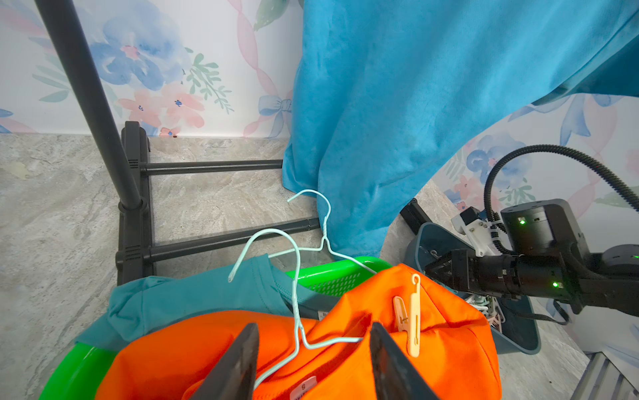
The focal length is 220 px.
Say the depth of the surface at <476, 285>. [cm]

Around 37.3 cm.

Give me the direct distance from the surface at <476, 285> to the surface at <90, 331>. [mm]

Around 493 mm.

